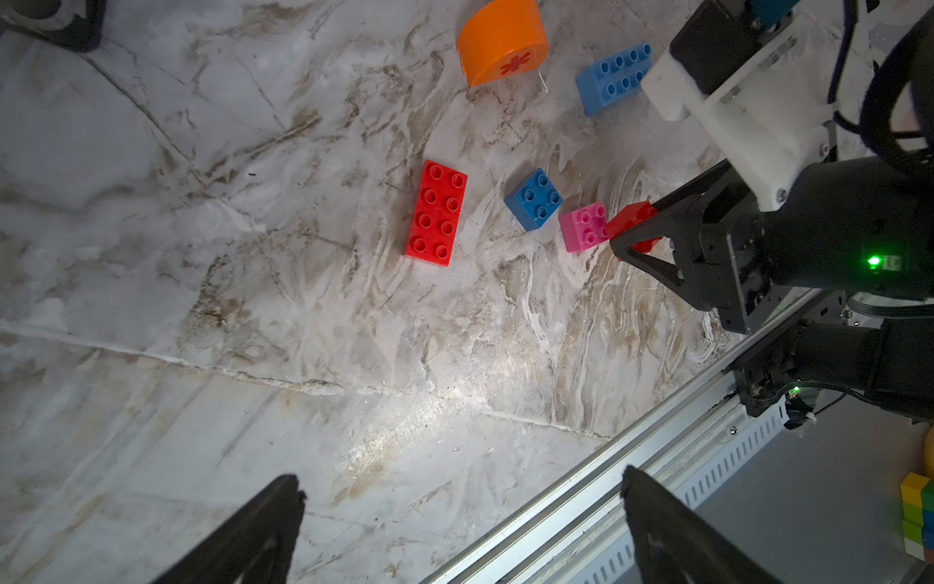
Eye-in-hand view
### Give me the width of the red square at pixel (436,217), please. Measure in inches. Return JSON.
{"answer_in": 1.2}

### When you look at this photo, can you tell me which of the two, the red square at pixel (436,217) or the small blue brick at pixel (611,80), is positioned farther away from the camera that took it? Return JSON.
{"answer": "small blue brick"}

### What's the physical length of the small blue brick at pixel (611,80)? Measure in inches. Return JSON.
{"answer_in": 2.7}

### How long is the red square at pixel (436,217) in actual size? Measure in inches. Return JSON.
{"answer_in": 2.5}

